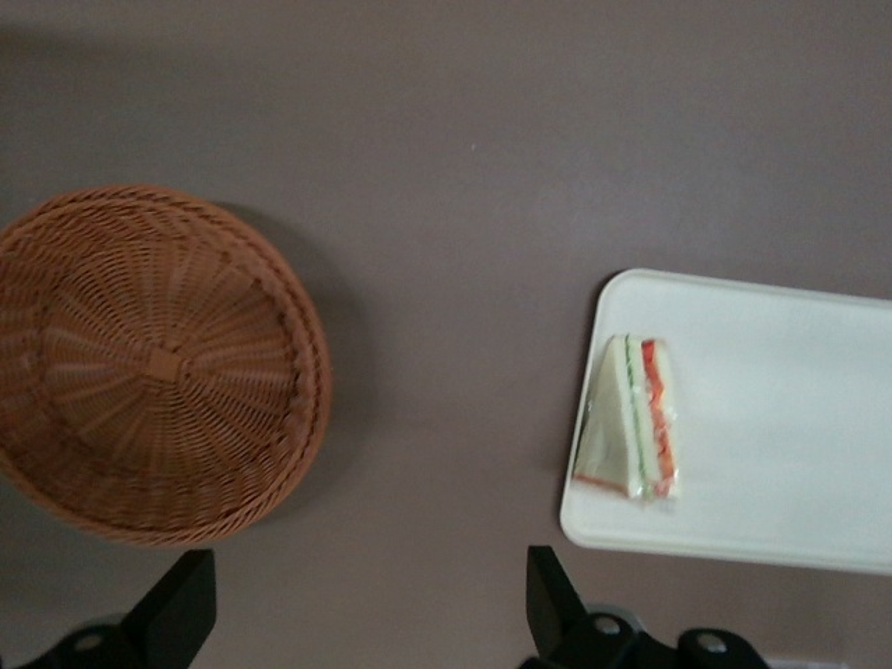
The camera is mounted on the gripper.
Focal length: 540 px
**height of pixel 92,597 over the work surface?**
about 0 mm

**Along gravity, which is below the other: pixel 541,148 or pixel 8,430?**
pixel 541,148

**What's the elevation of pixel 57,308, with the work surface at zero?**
about 15 mm

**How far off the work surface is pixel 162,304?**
about 15 mm

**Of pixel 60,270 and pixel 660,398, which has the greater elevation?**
pixel 660,398

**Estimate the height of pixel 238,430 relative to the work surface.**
about 16 mm

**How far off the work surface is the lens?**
about 477 mm

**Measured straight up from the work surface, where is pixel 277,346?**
about 17 mm

